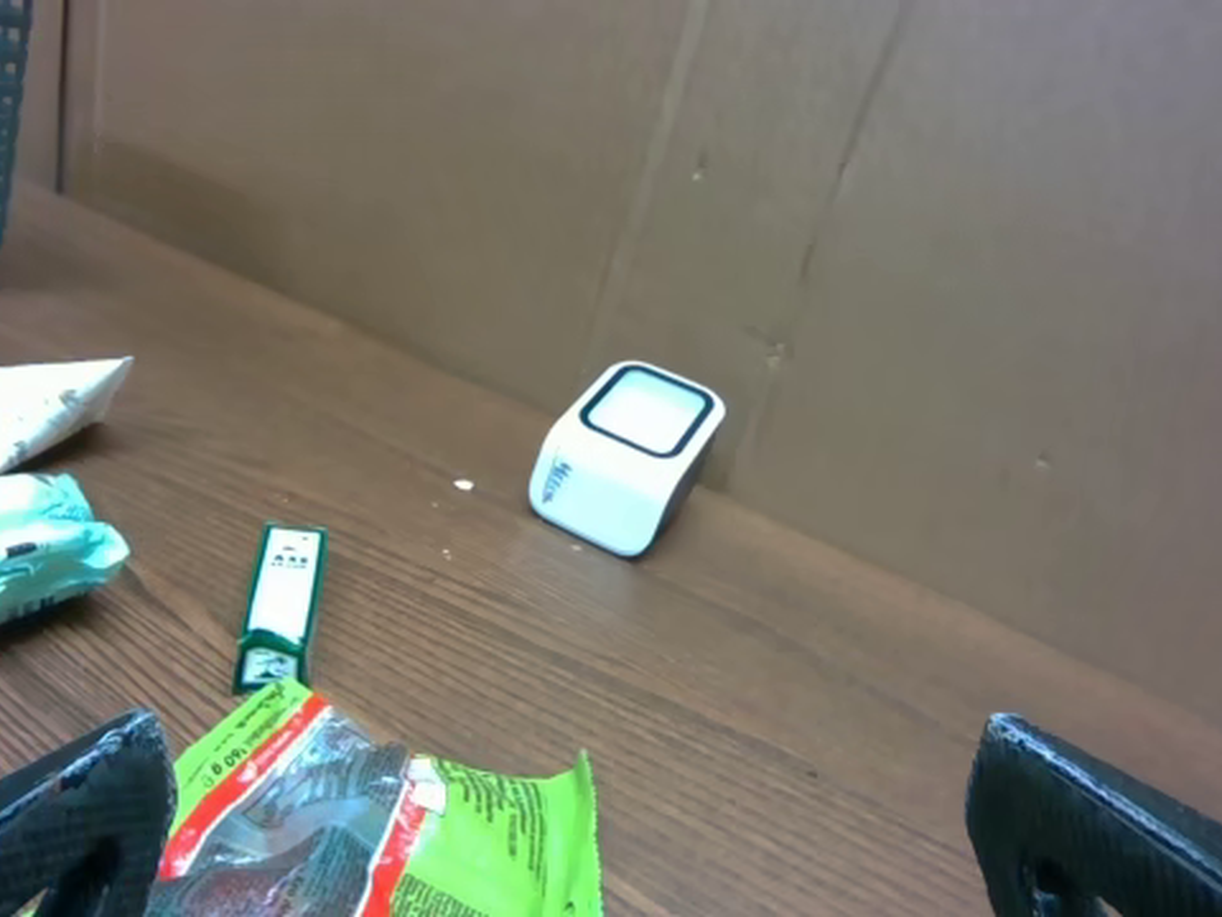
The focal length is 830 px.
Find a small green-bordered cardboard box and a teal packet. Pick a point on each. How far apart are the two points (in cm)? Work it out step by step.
Small green-bordered cardboard box: pixel (286, 576), depth ≈ 37.3 cm
Teal packet: pixel (8, 543), depth ≈ 31.1 cm
Difference across the image ≈ 8.8 cm
Depth difference = 37.3 − 31.1 = 6.2 cm
Straight-line distance = √(difference across the image² + depth difference²) = √(8.8² + 6.2²) = 10.8 cm
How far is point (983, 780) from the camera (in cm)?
9.2
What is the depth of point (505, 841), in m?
0.276
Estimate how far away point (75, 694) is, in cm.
32.0
